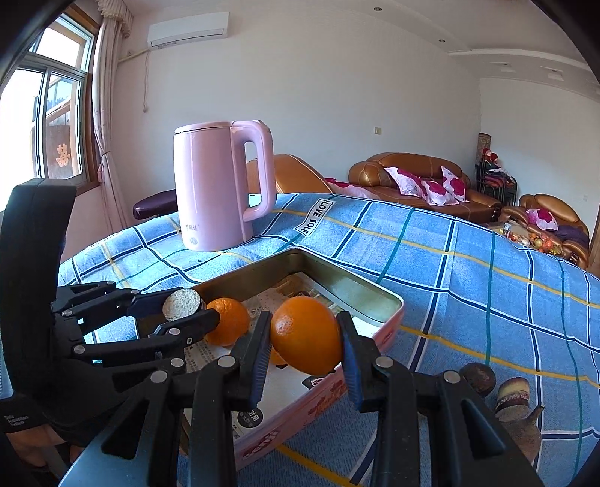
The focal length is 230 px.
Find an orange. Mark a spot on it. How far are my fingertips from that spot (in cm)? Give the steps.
Where the fingertips would meet: pixel (304, 321), depth ~ 12.9 cm
Orange: pixel (306, 345), depth ~ 9.6 cm
Ahead = object depth - fingertip depth = 9.6 - 12.9 = -3.3 cm
Right of the fingertips ~ 0.0 cm
Down from the fingertips ~ 0.2 cm
Distance = sqrt(ahead**2 + right**2 + down**2) = sqrt((-3.3)**2 + 0.0**2 + 0.2**2) = 3.3 cm
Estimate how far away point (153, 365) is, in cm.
8.6
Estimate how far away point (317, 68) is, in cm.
179.8
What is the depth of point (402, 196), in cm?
189.4
